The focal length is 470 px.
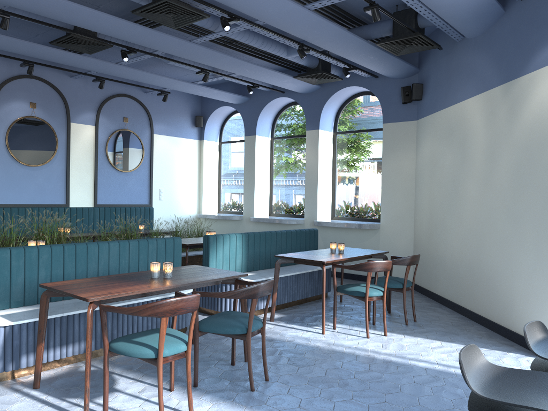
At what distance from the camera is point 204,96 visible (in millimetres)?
9376

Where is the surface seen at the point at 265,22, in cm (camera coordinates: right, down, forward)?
(-10, -214, 555)

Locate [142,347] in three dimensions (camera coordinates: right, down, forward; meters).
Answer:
(-0.82, 0.87, 2.93)

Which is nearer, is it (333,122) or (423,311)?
(423,311)

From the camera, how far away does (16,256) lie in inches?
154

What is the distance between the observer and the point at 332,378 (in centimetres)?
372

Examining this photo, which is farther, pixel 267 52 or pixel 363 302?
pixel 267 52

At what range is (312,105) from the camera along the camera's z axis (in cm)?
886

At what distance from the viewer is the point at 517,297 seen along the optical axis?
15.6 feet

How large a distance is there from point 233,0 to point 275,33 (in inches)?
49.8

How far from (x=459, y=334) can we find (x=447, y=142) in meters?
2.67

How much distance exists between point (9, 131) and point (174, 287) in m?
5.93

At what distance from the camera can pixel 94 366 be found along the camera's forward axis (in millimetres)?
3863

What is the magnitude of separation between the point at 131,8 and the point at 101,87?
2393mm

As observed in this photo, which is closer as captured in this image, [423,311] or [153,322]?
[153,322]

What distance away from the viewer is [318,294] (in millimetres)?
6526

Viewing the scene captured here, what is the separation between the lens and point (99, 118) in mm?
8974

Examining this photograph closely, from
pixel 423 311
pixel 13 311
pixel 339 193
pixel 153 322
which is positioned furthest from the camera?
pixel 339 193

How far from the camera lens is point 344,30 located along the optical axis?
578 cm

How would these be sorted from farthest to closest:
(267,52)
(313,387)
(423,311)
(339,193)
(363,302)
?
(339,193)
(267,52)
(363,302)
(423,311)
(313,387)

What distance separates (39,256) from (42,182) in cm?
471

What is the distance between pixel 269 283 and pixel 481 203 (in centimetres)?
320

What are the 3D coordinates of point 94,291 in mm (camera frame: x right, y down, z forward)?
(-1203, 575, 3179)
